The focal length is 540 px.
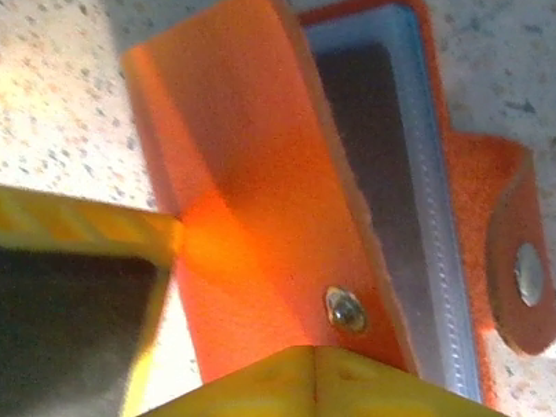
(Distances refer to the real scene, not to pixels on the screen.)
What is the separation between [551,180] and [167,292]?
0.236ft

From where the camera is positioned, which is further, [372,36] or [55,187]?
[55,187]

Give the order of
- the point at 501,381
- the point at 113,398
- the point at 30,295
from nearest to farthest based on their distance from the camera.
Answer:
the point at 30,295, the point at 113,398, the point at 501,381

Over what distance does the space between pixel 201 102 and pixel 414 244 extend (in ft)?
0.164

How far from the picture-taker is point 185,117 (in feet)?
0.355

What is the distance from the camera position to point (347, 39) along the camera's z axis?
0.104 meters

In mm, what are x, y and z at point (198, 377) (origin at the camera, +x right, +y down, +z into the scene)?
(-22, 48, 159)

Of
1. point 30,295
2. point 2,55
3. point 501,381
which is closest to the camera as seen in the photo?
point 30,295

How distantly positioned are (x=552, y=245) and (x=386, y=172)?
0.035 metres

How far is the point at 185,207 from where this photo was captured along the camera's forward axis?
0.116m

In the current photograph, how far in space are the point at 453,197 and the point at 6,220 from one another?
75 mm

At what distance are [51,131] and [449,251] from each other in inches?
4.71

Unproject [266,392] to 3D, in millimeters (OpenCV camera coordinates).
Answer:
(-2, 25, 75)

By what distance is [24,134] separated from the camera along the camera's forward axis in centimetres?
16.8

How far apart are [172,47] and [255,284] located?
4.9cm

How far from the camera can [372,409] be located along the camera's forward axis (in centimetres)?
7.2

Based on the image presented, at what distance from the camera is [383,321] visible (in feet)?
0.279

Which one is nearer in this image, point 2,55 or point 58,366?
point 58,366

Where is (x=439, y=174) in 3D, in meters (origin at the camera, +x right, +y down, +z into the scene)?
(0.031, -0.007, 0.101)

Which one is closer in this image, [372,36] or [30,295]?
[30,295]

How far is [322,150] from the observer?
0.084m

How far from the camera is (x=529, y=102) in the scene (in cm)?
9.6

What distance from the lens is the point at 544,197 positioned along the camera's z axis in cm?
9.9
